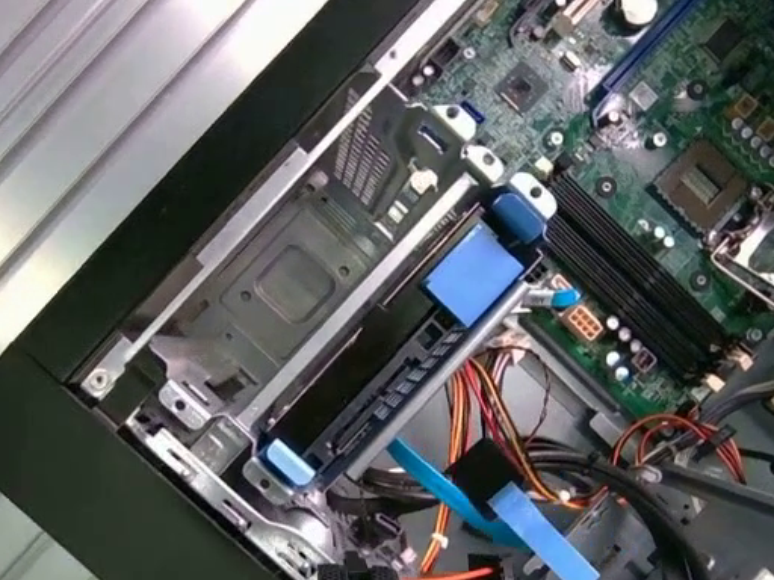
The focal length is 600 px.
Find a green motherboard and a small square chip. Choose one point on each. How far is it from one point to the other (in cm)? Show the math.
Green motherboard: pixel (674, 141), depth ≈ 33.3 cm
Small square chip: pixel (523, 88), depth ≈ 32.6 cm
Offset across the image ≈ 9.2 cm
Depth offset = 33.3 − 32.6 = 0.7 cm
Total distance = √(offset across the image² + depth offset²) = √(9.2² + 0.7²) = 9.2 cm
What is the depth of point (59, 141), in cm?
33.9
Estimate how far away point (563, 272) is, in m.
0.333
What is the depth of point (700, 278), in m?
0.336
